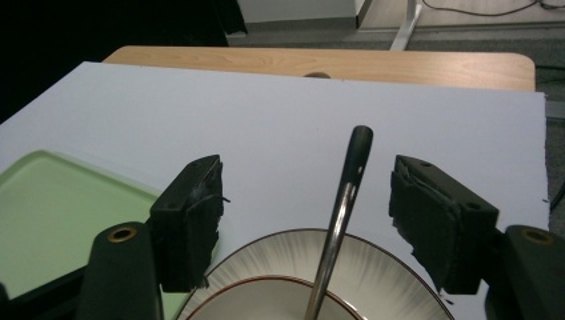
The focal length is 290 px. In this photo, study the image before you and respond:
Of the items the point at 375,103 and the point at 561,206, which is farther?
the point at 561,206

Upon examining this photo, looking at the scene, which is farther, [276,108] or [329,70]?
[329,70]

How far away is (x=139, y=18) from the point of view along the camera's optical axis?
3.736 ft

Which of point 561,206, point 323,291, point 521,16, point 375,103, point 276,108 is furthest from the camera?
point 521,16

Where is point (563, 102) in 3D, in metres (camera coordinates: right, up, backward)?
(1.048, 0.215, -1.075)

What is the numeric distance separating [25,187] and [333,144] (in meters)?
0.413

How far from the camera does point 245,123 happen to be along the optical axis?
1.184 feet

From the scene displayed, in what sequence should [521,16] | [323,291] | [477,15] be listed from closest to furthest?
[323,291], [521,16], [477,15]

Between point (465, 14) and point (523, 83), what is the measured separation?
156.6 cm

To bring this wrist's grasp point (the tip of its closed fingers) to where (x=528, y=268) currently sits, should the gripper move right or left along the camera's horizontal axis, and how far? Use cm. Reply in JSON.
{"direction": "right", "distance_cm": 3.7}

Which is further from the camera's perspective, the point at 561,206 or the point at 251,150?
the point at 561,206

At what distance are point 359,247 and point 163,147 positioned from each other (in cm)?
28.1

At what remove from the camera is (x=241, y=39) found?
1.942m

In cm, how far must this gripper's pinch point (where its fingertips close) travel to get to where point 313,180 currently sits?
17.1

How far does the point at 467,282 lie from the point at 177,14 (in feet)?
4.843

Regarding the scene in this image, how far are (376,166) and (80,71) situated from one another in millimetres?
637

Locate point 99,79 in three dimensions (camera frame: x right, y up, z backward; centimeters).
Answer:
(-35.2, 15.5, -55.4)

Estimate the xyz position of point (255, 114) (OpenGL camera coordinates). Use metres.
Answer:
(-0.034, 0.058, -0.368)

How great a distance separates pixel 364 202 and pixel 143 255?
21.9 centimetres

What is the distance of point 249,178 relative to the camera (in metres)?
0.303

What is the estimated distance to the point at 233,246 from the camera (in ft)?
0.845

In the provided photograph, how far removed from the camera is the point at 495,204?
8.81 inches

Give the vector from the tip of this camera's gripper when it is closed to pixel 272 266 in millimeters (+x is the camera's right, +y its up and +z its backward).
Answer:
(-16, -74, -107)

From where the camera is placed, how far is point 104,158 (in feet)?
1.278

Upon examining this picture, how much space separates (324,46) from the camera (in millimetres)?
1650

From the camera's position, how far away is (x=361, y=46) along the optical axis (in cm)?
156.1

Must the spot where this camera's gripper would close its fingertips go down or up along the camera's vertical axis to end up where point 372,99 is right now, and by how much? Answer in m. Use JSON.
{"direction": "up", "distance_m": 0.076}
